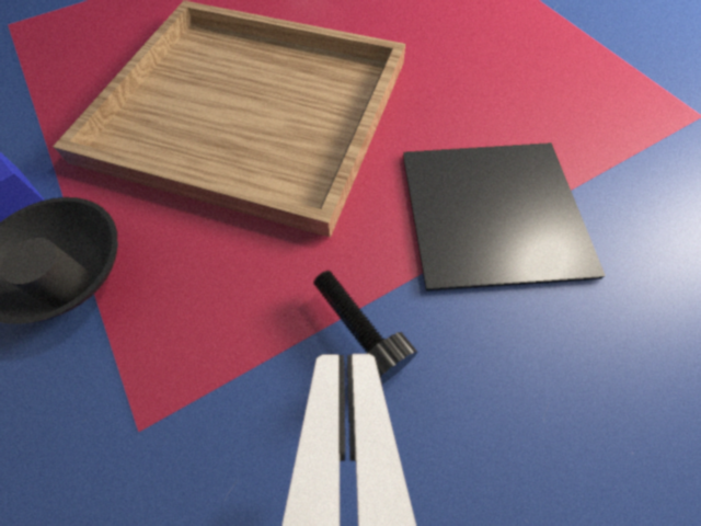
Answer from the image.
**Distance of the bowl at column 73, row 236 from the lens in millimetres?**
245 mm

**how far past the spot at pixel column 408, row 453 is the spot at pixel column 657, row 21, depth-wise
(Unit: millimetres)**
152 mm

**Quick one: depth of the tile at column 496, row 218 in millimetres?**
248 mm

